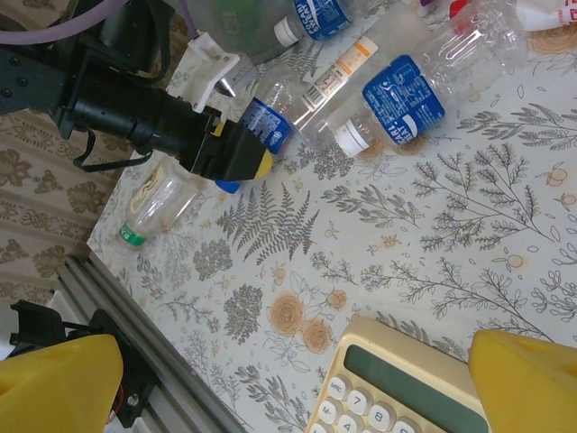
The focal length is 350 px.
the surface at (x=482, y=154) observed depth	28.6 centimeters
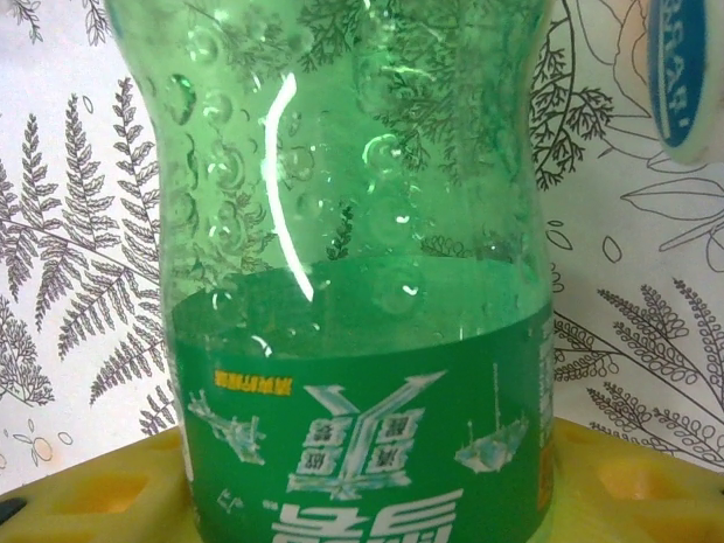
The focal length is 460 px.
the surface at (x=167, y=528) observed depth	6.5 centimeters
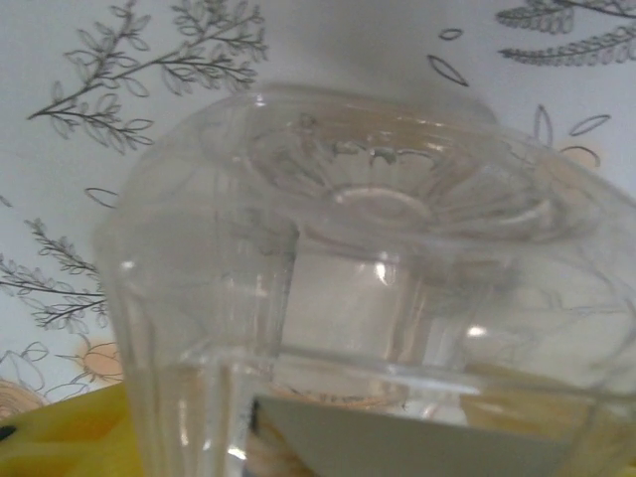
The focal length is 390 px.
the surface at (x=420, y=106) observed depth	7.6 centimeters
